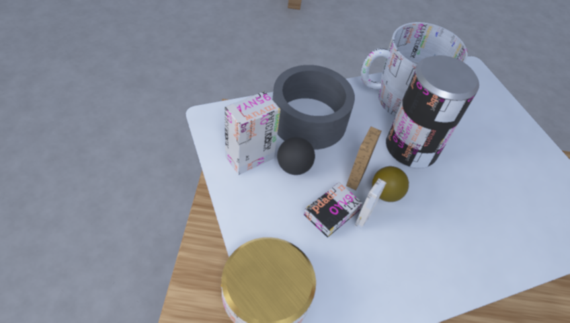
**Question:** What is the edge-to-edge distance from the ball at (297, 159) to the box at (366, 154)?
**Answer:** 4.2cm

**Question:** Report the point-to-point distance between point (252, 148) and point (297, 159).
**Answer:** 5.0cm

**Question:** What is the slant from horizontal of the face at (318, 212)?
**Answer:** 0°

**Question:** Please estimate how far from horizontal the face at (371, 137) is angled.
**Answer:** 0°

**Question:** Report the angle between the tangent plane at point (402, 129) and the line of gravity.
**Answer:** 0°

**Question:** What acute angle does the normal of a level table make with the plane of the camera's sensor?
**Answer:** 52°

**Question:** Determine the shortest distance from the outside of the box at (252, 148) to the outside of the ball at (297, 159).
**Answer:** 0.4cm

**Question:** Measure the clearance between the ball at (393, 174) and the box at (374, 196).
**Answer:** 1.8cm

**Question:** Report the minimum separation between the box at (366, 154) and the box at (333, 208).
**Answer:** 1.1cm

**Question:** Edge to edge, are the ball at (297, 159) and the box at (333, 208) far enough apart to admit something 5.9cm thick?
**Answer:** No

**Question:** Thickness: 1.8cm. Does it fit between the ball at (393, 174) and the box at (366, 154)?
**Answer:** No

